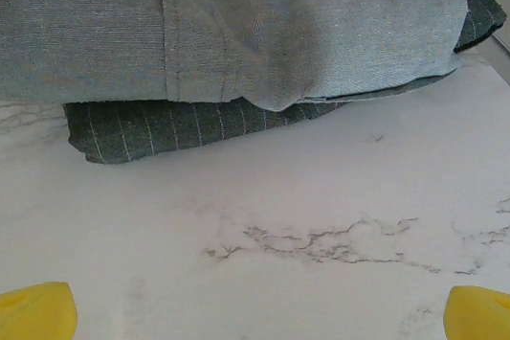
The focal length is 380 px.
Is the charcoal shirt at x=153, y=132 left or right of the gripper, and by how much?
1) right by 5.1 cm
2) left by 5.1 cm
2

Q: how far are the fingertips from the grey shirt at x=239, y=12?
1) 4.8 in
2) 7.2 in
1

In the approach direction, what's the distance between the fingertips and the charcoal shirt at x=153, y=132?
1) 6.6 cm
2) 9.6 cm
2

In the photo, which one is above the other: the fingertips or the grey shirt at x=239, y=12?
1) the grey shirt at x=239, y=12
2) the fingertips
1

